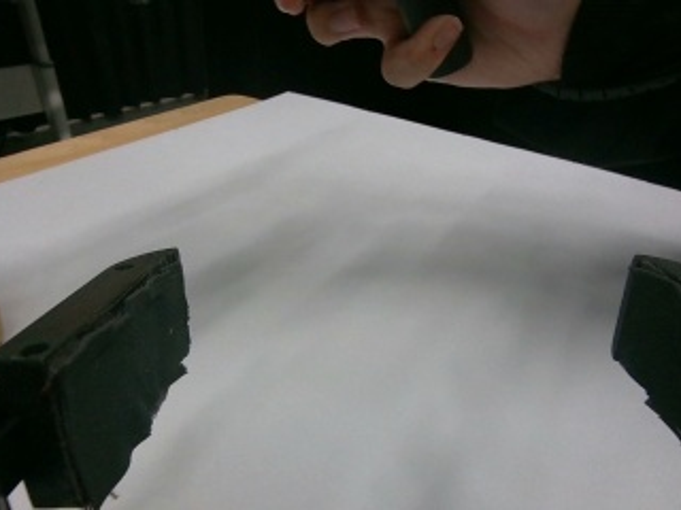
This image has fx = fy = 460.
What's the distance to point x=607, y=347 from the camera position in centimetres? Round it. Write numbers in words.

Twenty-six centimetres.

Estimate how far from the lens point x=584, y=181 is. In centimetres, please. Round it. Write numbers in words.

Forty-five centimetres.

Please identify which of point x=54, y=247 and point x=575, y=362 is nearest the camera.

Point x=575, y=362.

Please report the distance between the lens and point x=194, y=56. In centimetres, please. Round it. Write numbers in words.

Two hundred thirty-three centimetres.

